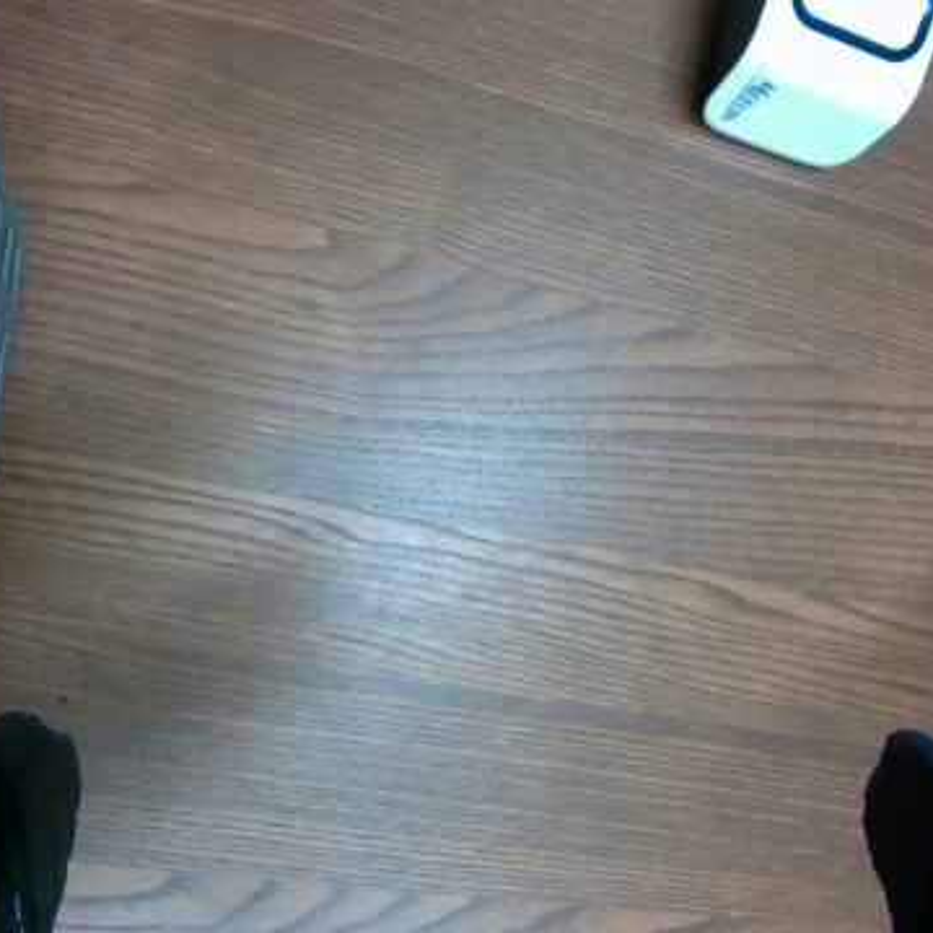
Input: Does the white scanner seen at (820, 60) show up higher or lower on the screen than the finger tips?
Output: higher
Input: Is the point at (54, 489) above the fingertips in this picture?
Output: yes
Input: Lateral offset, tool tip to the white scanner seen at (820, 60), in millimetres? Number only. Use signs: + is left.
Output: -161
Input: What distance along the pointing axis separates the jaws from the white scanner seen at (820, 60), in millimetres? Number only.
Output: 354
